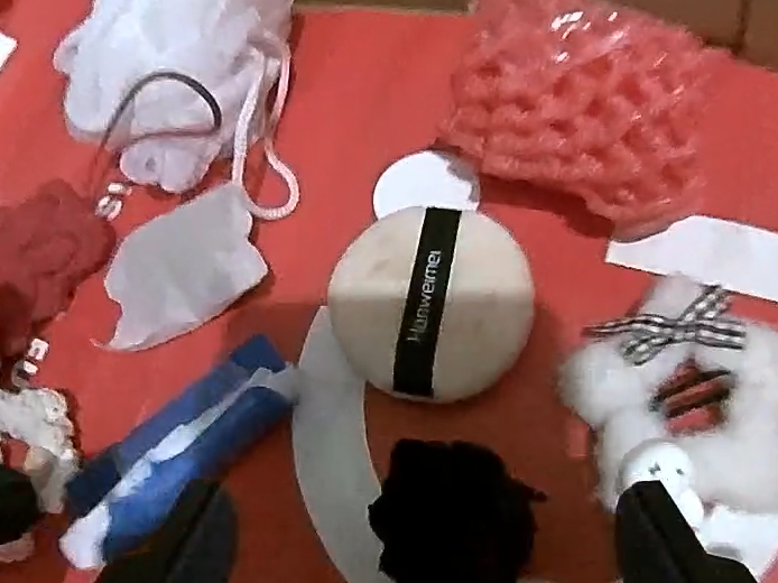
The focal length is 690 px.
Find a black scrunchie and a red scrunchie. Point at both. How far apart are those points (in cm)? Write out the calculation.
Black scrunchie: at (448, 542), depth ≈ 13.0 cm
Red scrunchie: at (31, 250), depth ≈ 20.1 cm
Gap in the image plane ≈ 14.7 cm
Depth gap = 20.1 - 13.0 = 7.1 cm
Straight-line distance = √(gap in the image plane² + depth gap²) = √(14.7² + 7.1²) = 16.3 cm
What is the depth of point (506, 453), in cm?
16.7
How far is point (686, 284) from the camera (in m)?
0.165
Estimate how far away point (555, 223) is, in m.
0.192
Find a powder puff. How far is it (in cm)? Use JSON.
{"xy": [433, 313], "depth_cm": 17.4}
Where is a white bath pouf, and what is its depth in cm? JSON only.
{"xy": [178, 36], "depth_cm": 17.8}
